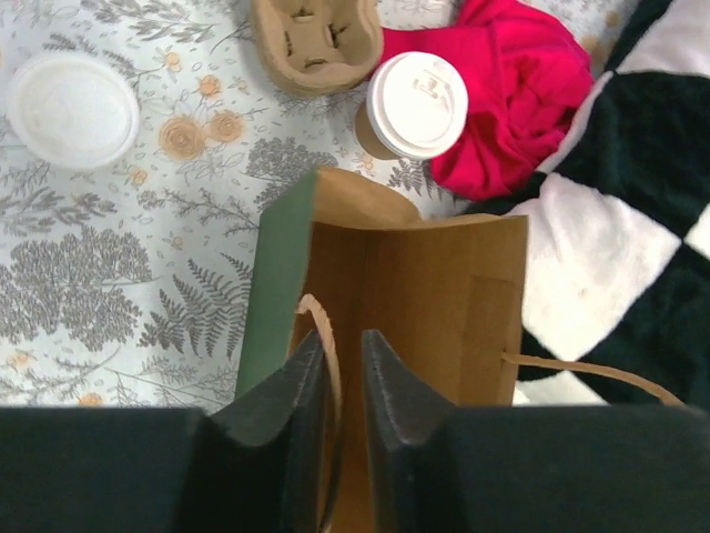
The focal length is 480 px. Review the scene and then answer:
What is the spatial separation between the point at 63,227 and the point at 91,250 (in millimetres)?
29

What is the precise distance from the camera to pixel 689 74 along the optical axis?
453mm

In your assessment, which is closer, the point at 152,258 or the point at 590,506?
the point at 590,506

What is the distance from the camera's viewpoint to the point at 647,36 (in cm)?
52.3

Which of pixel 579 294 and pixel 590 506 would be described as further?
pixel 579 294

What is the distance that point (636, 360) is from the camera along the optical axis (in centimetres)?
40.6

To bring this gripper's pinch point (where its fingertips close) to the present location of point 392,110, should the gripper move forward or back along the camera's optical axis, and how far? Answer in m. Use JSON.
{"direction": "forward", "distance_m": 0.248}

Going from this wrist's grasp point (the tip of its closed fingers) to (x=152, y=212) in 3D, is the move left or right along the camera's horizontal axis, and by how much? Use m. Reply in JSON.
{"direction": "left", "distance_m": 0.179}

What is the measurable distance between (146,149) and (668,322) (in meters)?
0.477

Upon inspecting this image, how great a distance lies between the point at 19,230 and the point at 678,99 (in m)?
0.600

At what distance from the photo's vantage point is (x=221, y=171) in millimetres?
446

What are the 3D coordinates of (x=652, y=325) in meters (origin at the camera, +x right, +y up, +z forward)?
(0.253, -0.050, 0.402)

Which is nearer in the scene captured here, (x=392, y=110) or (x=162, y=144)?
(x=392, y=110)

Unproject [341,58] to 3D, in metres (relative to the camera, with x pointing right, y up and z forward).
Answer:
(-0.013, 0.194, 0.446)

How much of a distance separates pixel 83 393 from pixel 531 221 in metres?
0.427

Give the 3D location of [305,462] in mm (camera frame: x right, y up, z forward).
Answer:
(-8, -31, 75)

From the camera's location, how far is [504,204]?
0.489 meters

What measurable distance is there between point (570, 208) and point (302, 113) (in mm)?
269

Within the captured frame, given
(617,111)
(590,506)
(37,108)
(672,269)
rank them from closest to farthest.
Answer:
1. (590,506)
2. (37,108)
3. (672,269)
4. (617,111)

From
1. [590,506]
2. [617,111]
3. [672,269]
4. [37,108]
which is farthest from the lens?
[617,111]

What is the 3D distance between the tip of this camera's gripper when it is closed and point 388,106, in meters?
0.291

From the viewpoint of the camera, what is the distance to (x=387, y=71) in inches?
15.55

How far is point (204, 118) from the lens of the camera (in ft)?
1.444

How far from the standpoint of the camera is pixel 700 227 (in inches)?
15.91

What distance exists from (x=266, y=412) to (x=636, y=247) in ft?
1.370

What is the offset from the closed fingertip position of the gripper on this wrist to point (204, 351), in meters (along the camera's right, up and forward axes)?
(-0.138, -0.059, 0.295)

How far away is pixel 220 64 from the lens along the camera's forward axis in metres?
0.444
